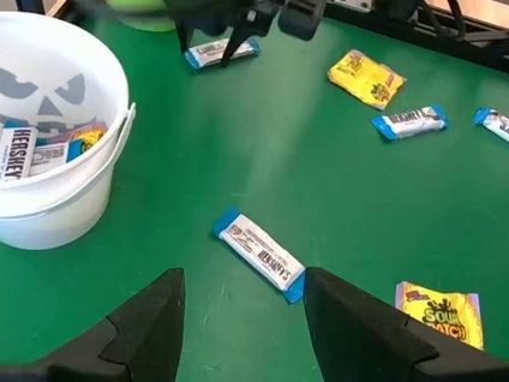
Would the white-and-blue packet be close enough for the gripper fingertips to reach if they can move at most 10 in in a straight line?
Answer: yes
What lateral direction in this image must the white bucket seen at (33, 204) travel to become aligned with the gripper?
Answer: right
would the gripper's fingertips end up beyond the white bucket seen at (33, 204) after going 9 in forward?
Answer: yes
